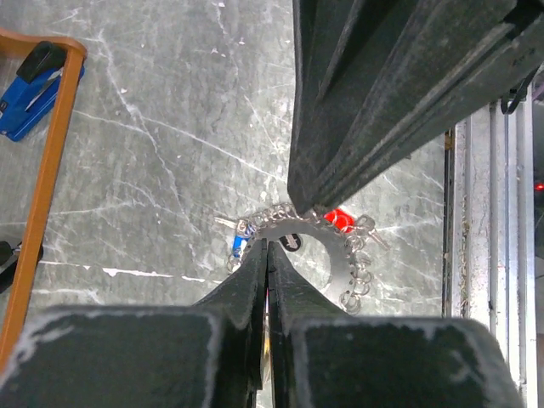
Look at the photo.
Between the spot at (103, 21) and the spot at (375, 141), the one lying at greater depth is the spot at (103, 21).
Between the spot at (174, 118) and the spot at (396, 32), the one lying at greater depth is the spot at (174, 118).
Between the spot at (243, 276) and the spot at (70, 289), the one lying at greater depth is the spot at (70, 289).
A straight line from the spot at (70, 289) to the spot at (103, 21) would be 41 centimetres long.
